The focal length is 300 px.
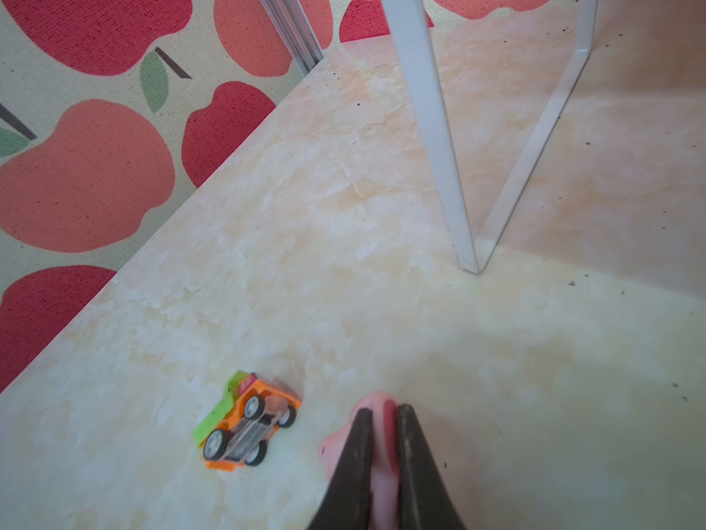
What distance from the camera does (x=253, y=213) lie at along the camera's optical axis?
1.044ft

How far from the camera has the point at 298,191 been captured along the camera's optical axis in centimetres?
30.1

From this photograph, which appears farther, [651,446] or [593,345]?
[593,345]

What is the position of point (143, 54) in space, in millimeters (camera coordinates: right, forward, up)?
(-264, 396, 251)

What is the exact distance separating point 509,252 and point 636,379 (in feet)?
0.25

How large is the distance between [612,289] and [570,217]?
0.04 m

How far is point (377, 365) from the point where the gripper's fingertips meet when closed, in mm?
72

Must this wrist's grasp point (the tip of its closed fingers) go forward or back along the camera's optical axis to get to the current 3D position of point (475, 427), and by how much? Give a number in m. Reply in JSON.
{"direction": "forward", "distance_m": 0.034}

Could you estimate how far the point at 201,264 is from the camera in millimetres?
311

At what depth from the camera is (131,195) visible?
0.43 metres

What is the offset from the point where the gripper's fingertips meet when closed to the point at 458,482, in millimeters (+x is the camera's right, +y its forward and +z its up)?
(36, 28, -39)

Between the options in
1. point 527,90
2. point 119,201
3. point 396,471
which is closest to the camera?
point 396,471

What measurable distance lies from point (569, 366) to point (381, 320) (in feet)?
0.32

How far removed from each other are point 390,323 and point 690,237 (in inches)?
5.97

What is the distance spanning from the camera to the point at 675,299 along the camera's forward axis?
0.12 meters

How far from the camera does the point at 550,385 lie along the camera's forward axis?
12.3cm

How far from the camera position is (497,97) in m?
0.23

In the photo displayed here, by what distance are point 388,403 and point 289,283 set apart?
155 millimetres

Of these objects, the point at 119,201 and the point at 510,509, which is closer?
the point at 510,509

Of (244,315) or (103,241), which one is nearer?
(244,315)

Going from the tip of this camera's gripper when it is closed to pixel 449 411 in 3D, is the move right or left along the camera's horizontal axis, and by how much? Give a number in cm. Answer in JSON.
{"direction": "right", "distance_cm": 3.7}

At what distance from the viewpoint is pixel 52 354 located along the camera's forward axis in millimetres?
352

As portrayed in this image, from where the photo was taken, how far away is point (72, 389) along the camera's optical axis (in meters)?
0.30

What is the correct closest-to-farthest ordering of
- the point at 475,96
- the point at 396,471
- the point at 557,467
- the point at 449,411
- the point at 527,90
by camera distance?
the point at 396,471 < the point at 557,467 < the point at 449,411 < the point at 527,90 < the point at 475,96

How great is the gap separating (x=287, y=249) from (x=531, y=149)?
20.0 centimetres

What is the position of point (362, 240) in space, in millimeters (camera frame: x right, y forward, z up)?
(8, 223, 17)

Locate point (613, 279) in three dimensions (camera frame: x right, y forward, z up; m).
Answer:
(0.125, 0.130, -0.007)
